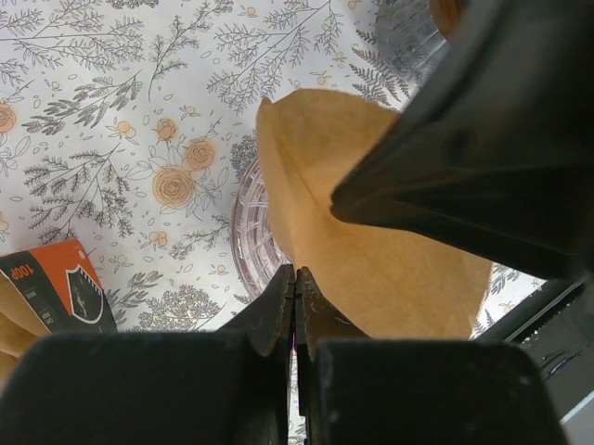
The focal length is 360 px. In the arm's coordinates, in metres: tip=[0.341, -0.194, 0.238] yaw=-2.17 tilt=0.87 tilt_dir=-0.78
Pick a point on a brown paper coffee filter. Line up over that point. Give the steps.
Brown paper coffee filter: at (403, 285)
Spot straight below the gripper: (249, 241)
Error right in the image ≈ 0.047 m
Error up in the image ≈ -0.005 m
Image right, in the arm's axes = (cos(yaw), sin(yaw)) = (cos(-2.17), sin(-2.17)) = (-0.564, -0.826)
Image up, in the arm's axes = (-sin(yaw), cos(yaw)) = (0.826, -0.564)
Move = error right × image right + error up × image up = 0.047 × (-0.564, -0.826) + (-0.005) × (0.826, -0.564) = (-0.031, -0.036) m
Target = tip + move = (0.341, -0.194) + (-0.031, -0.036) = (0.310, -0.230) m
Length of the move = √((-0.031)² + (-0.036)²) = 0.048 m
Lined up before moving (within 0.02 m)? 0.048 ≥ 0.02, so no
